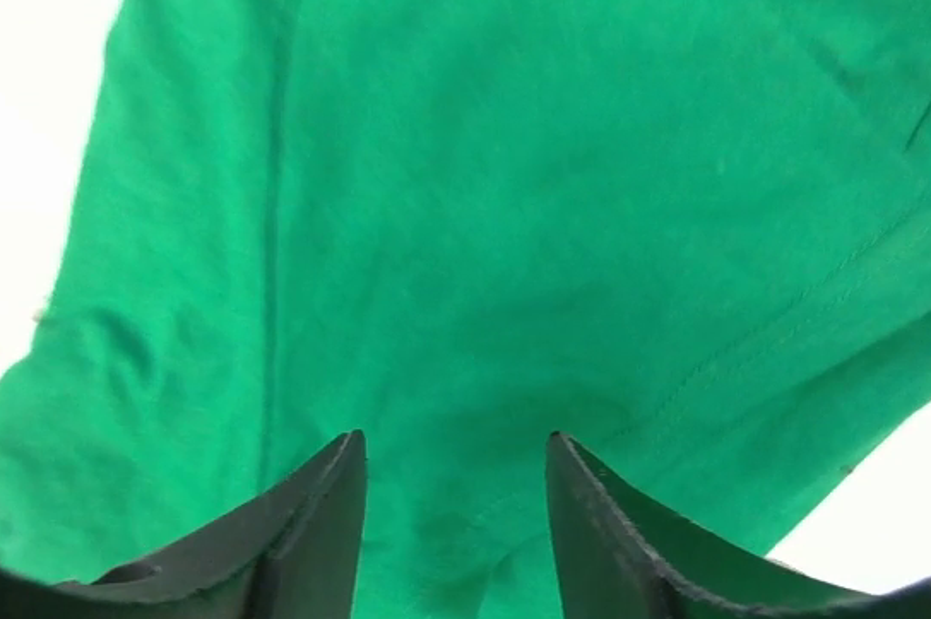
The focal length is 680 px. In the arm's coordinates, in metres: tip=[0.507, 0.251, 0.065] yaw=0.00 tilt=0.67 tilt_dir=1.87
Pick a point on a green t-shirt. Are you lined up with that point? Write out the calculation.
Green t-shirt: at (464, 202)
Going straight down, the gripper lands at: (493, 391)
Error right in the image ≈ -0.008 m
Error up in the image ≈ 0.053 m
Image right, in the arm's axes = (cos(yaw), sin(yaw)) = (cos(0.00), sin(0.00)) = (1.000, 0.000)
Image up, in the arm's axes = (-sin(yaw), cos(yaw)) = (0.000, 1.000)
Move = error right * image right + error up * image up = -0.008 * (1.000, 0.000) + 0.053 * (0.000, 1.000) = (-0.008, 0.053) m
New position = tip + move = (0.507, 0.251) + (-0.008, 0.053) = (0.499, 0.304) m
Length of the move = sqrt((-0.008)^2 + 0.053^2) = 0.054 m
Lined up (within 0.02 m)? 0.054 >= 0.02, so no
